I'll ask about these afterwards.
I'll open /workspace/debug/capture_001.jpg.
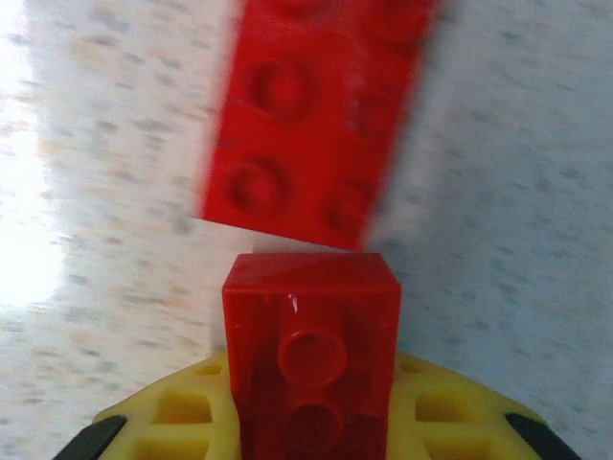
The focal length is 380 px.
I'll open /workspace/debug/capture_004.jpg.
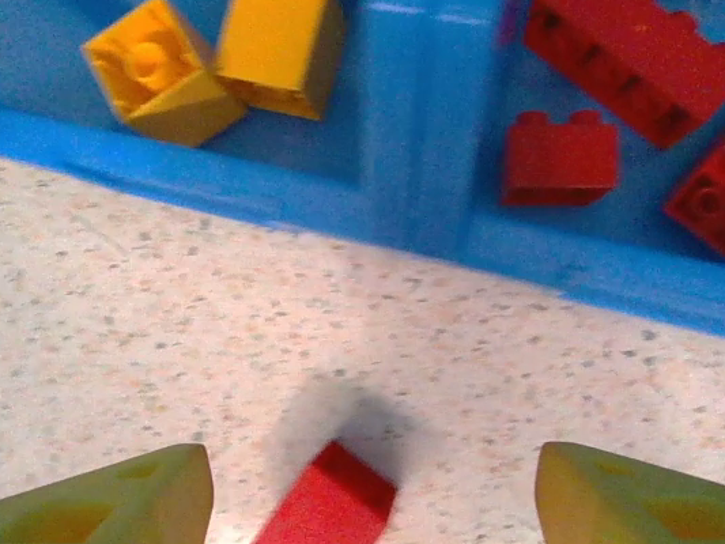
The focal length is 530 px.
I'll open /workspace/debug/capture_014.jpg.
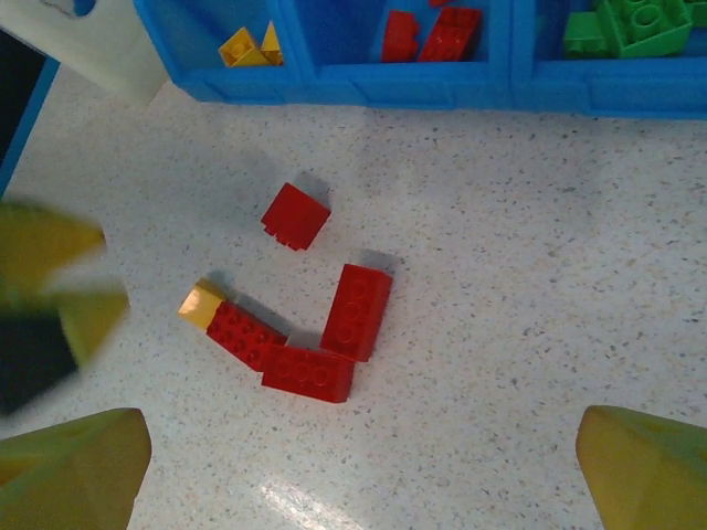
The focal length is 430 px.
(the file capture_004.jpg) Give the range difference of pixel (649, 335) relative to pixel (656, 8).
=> The distance from the camera to pixel (649, 335) minus the distance to pixel (656, 8) comes out to 0.026 m.
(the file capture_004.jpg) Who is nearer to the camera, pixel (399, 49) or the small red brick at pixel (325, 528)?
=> Weighing pixel (399, 49) against the small red brick at pixel (325, 528) for camera distance, the nearer is pixel (399, 49).
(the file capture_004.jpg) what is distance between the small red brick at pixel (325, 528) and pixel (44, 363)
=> Pixel (44, 363) lies at a distance from the small red brick at pixel (325, 528) of about 0.141 m.
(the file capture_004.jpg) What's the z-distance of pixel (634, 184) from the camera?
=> Pixel (634, 184) appears at a camera distance of 0.182 m.
